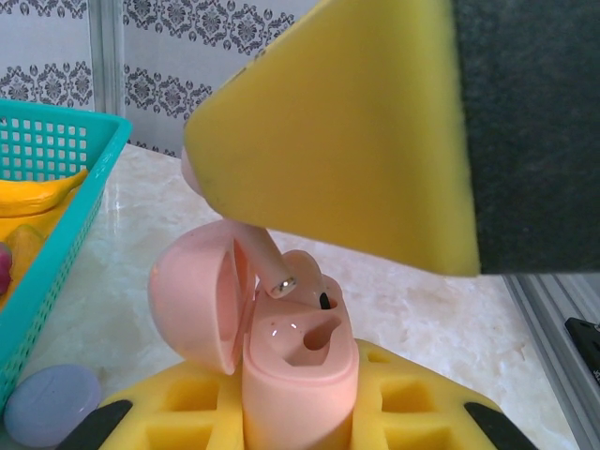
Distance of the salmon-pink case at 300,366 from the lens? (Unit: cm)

About 6.3 centimeters from the camera.

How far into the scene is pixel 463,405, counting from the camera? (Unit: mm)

Approximately 64 millimeters.

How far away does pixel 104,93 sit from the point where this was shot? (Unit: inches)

Approximately 25.5 inches.

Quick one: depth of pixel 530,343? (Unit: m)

Somewhere near 0.381 meters.

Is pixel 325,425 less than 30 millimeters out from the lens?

no

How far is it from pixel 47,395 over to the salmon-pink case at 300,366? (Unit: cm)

About 22.8 centimeters, straight-line.

